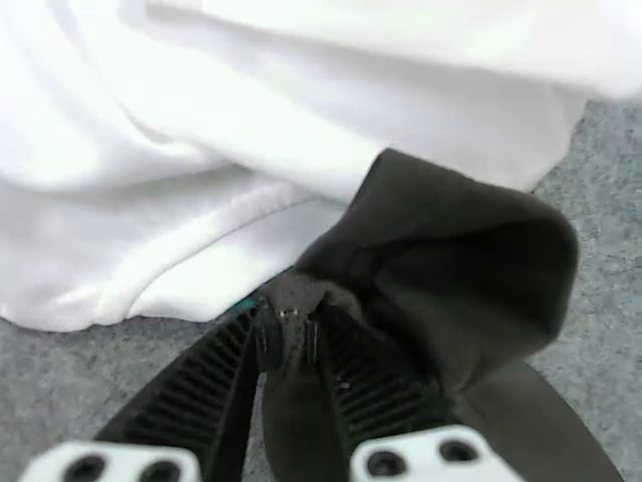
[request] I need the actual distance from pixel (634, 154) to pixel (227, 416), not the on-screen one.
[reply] Around 0.190m.
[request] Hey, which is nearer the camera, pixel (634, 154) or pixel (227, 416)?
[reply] Pixel (227, 416).
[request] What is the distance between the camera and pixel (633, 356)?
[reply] Around 0.191m.
